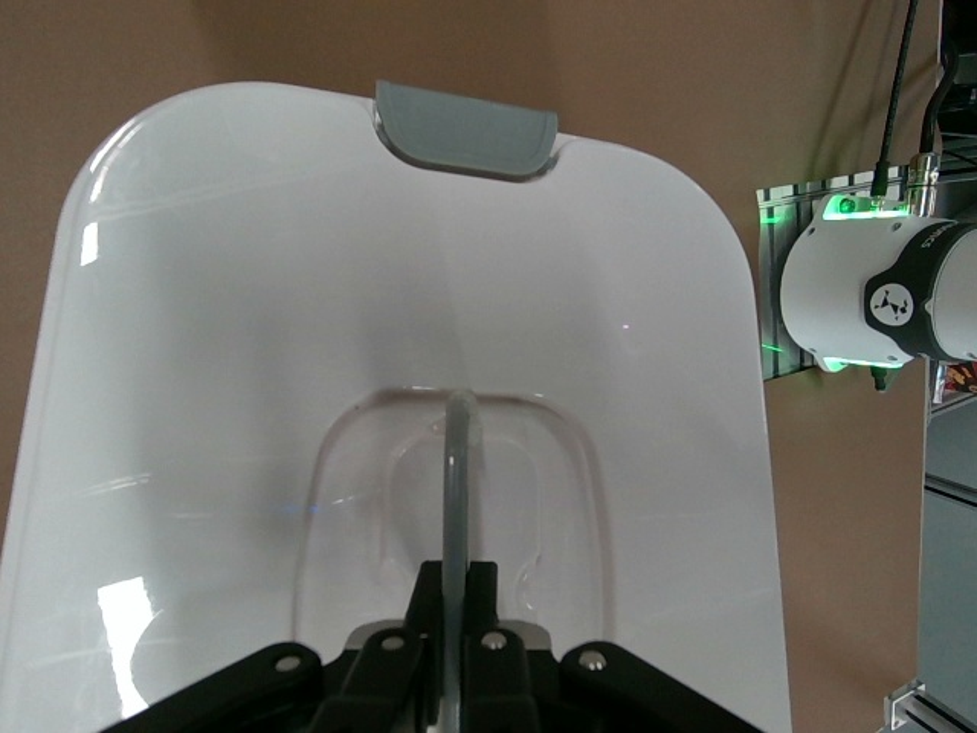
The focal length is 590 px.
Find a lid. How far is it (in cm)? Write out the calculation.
Location: (229, 306)
Opposite edges: (26, 407), (764, 407)
Size in pixels = 764 − 26 = 738 px
Actual size ≈ 23.8 cm
Distance = focal length × actual size ÷ size in pixels = 590 × 23.8 ÷ 738 = 19.0 cm
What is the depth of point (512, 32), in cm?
45.3
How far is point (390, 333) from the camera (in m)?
0.20
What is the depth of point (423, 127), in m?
0.20
